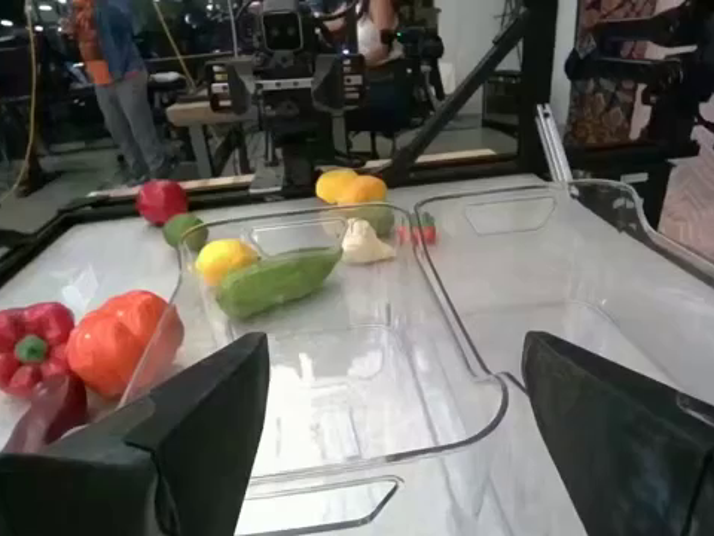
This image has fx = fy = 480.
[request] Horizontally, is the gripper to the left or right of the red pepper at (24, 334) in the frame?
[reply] Right
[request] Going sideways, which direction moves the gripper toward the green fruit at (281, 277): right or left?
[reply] Left
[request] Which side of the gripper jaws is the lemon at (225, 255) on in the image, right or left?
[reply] Left
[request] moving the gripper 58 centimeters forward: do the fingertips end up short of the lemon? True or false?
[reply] False
